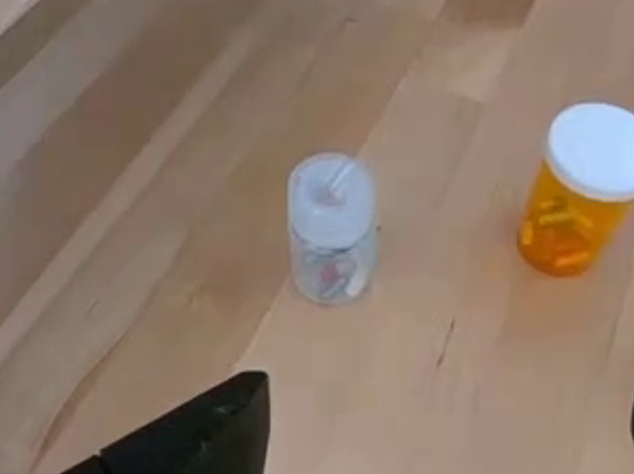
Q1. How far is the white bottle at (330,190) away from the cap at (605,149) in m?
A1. 0.108 meters

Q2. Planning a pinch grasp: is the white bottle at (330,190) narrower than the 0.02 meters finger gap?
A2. no

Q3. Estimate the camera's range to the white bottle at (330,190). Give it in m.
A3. 0.254 meters

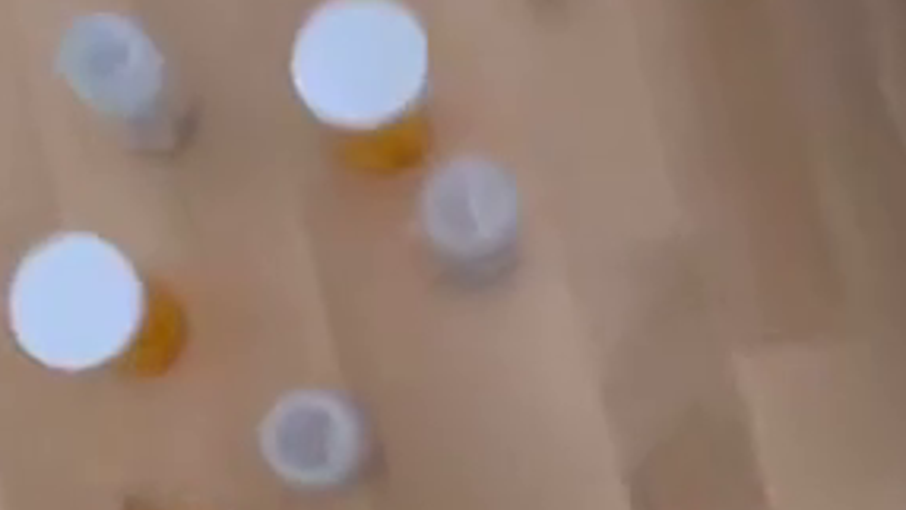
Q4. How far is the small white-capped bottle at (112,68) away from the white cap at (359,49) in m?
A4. 0.085 meters

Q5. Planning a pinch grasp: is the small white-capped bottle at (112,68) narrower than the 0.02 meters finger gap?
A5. no

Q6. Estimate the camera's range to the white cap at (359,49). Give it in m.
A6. 0.328 meters

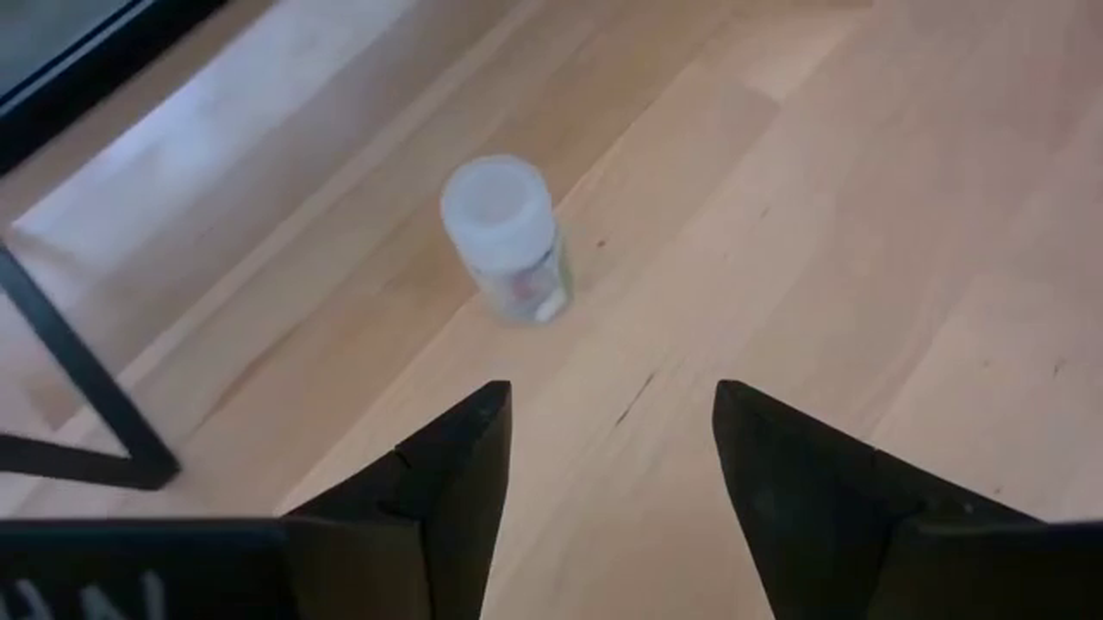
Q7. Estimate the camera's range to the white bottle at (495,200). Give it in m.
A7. 0.166 meters

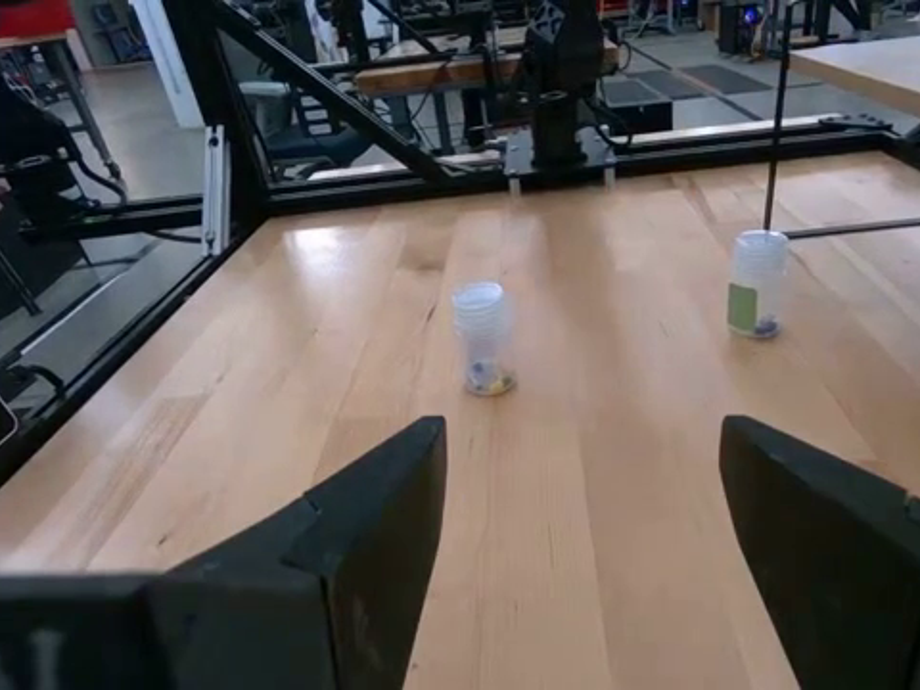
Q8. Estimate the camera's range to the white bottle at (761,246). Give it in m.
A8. 0.372 meters

